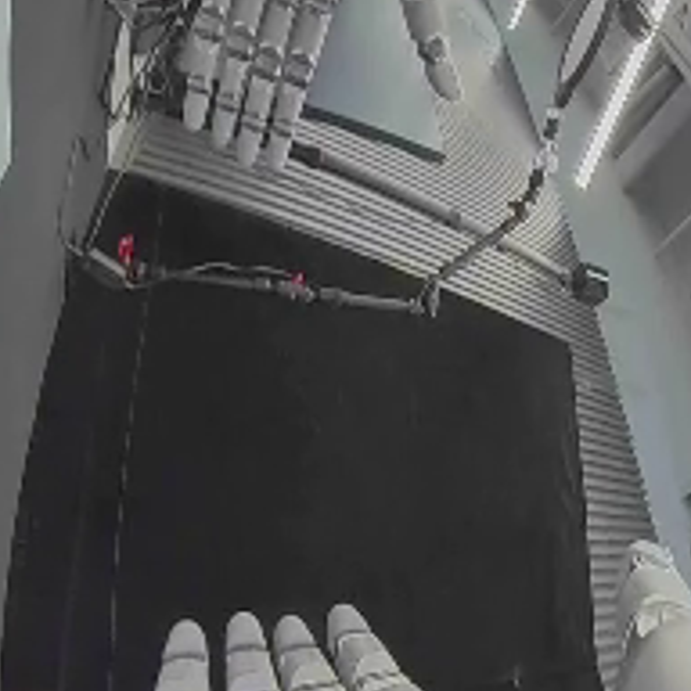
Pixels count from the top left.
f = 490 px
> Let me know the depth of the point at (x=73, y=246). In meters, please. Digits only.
0.618
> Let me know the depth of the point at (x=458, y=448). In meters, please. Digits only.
1.160
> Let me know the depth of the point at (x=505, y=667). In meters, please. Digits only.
0.942
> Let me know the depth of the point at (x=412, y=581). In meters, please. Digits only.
0.961
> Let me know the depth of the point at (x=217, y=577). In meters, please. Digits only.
0.847
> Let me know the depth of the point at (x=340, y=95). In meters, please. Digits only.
0.641
